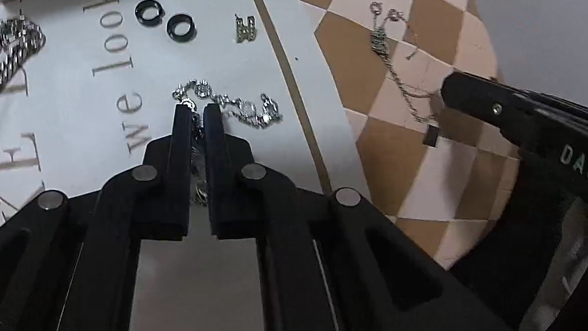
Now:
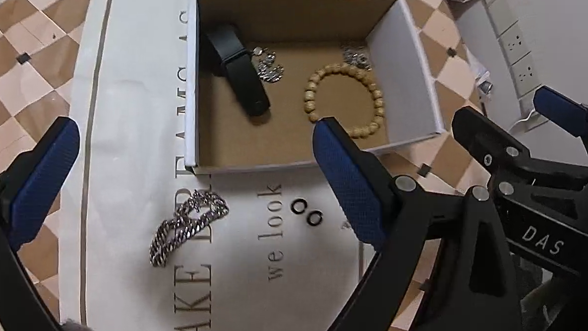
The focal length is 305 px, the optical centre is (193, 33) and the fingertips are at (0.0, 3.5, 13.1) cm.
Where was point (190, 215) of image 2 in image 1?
out of view
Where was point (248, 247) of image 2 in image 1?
[81, 92]
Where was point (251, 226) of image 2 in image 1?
[80, 56]
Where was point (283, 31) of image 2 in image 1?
out of view
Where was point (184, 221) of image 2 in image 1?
out of view
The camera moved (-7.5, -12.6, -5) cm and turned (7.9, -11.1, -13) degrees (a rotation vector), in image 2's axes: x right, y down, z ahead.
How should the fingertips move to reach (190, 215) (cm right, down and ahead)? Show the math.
Same point in image 1: out of view, so can't triangulate
Estimated depth ≈ 20.3 cm
Right of the camera ≈ -0.2 cm
Down from the camera ≈ 13.9 cm
From the fingertips = (right, down, depth) − fingertips = (-0.2, 13.9, 20.3) − (0.0, 3.5, 13.1) = (-0.2, 10.4, 7.2) cm
Between the fingers? no
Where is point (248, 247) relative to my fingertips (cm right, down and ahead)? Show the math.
Same point in image 1: (81, 92)
Lens distortion: too large to triangulate
Estimated depth ≈ 18.8 cm
Right of the camera ≈ 4.2 cm
Down from the camera ≈ 16.3 cm
From the fingertips = (right, down, depth) − fingertips = (4.2, 16.3, 18.8) − (0.0, 3.5, 13.1) = (4.2, 12.8, 5.7) cm
Between the fingers? no
